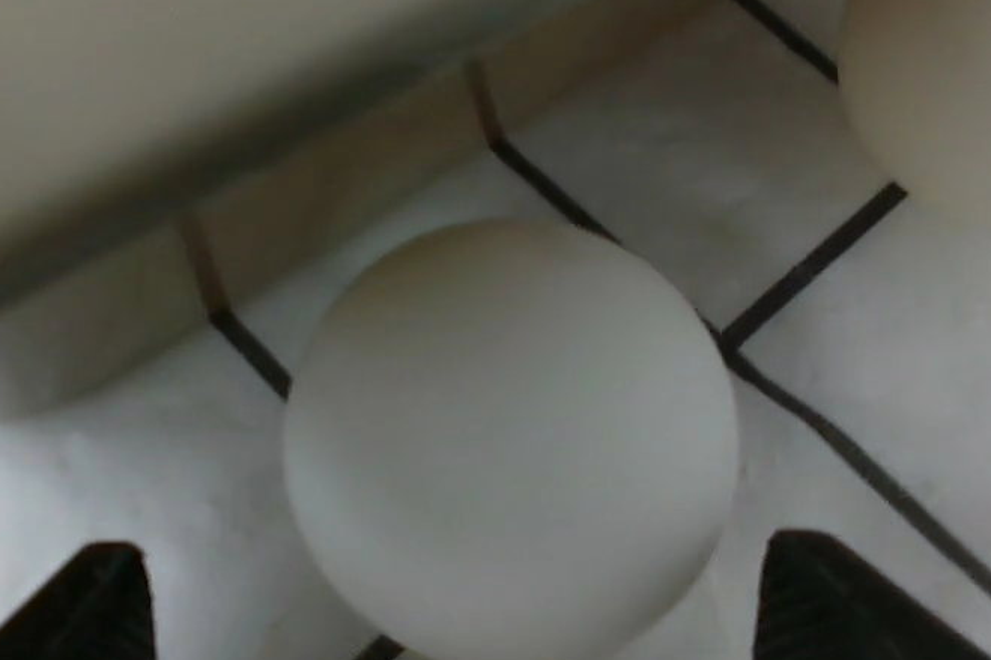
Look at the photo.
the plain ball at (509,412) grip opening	0.038 meters.
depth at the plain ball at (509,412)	0.111 meters.
